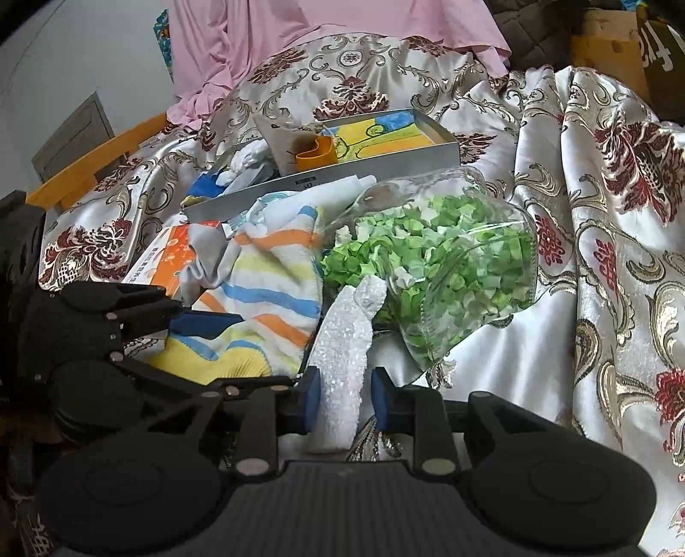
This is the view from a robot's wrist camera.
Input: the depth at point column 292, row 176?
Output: 0.34 m.
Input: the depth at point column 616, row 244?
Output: 0.16 m.
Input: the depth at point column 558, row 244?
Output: 0.19 m.
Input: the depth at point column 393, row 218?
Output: 0.22 m.
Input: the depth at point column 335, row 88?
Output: 0.54 m.
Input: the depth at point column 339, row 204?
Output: 0.23 m.
